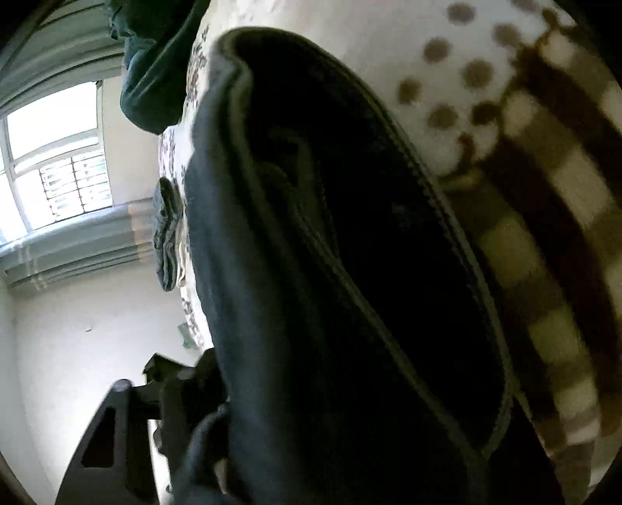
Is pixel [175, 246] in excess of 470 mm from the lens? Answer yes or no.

yes

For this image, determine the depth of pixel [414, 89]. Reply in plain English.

Somewhere near 65 mm.

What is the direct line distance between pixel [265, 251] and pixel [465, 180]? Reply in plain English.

68 mm or so.

